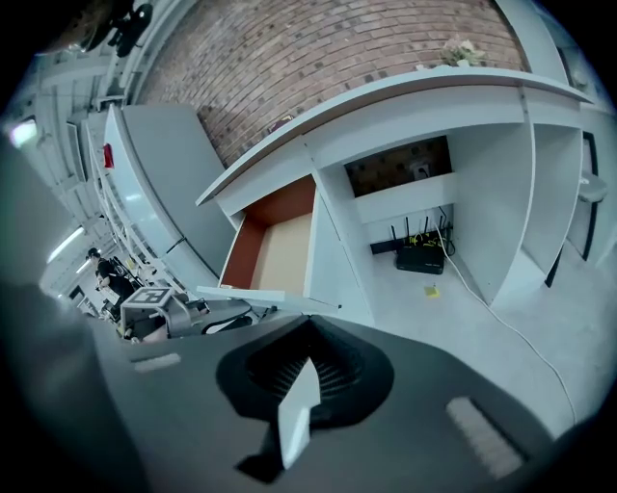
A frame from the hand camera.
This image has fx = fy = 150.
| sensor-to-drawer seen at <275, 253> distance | 17.5 in |
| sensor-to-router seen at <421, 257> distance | 26.1 in |
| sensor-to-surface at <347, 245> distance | 14.3 in |
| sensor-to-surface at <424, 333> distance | 16.4 in |
